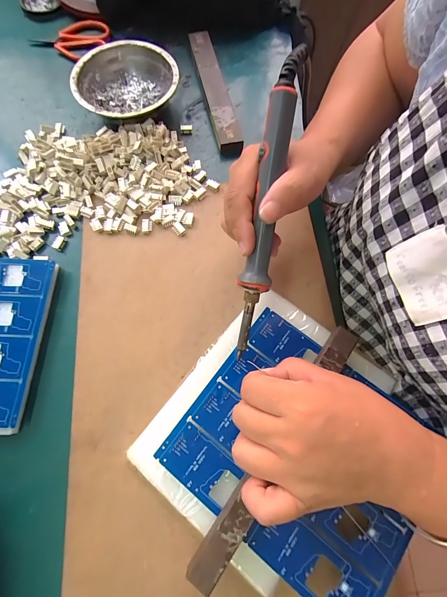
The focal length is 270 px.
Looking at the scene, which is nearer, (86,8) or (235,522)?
(235,522)

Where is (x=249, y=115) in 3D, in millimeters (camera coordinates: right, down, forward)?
(36, -252, 378)

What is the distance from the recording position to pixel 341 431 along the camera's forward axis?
0.161 metres

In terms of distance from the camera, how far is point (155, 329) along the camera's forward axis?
280 mm

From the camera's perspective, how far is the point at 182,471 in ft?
0.728

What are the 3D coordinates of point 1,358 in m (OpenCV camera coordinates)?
(-0.209, 0.057, 0.258)

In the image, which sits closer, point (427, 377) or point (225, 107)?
point (427, 377)

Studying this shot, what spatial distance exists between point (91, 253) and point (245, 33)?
0.406 m

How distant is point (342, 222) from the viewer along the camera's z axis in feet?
1.080

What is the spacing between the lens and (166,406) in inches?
9.65

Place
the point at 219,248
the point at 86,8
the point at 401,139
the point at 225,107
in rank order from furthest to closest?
the point at 86,8, the point at 225,107, the point at 219,248, the point at 401,139

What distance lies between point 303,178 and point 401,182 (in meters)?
0.070

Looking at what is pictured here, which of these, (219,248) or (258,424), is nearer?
(258,424)

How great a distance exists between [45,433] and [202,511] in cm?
15.9

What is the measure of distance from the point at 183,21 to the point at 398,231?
445 mm

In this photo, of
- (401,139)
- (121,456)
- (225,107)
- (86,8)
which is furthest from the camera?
(86,8)

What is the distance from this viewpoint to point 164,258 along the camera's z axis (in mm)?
304

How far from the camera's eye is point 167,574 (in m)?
0.221

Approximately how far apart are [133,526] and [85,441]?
0.081 m

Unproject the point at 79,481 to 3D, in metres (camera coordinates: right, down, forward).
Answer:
(-0.125, 0.159, 0.238)

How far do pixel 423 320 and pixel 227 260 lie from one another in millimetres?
188

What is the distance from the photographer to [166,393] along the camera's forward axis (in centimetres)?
26.1

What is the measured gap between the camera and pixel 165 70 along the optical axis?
349mm
